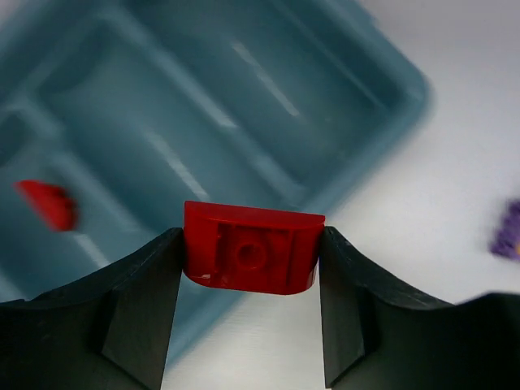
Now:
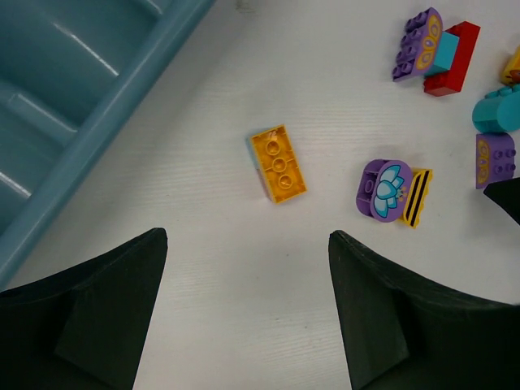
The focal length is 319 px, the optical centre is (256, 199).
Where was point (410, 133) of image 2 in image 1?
hidden
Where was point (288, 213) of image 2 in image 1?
hidden
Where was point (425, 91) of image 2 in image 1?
out of view
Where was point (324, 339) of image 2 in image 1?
out of view
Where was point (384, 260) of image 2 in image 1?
on the gripper
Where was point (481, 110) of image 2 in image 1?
out of view
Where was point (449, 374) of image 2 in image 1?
on the gripper
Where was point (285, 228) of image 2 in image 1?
hidden
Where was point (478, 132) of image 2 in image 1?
out of view
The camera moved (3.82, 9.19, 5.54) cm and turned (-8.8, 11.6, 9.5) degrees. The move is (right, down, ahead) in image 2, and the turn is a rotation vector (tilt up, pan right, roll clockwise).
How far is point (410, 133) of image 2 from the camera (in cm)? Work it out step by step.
Same point in image 1: hidden, so can't triangulate
Depth: about 34.0 cm
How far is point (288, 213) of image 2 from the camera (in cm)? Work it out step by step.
Same point in image 1: hidden, so can't triangulate
Depth: about 32.9 cm
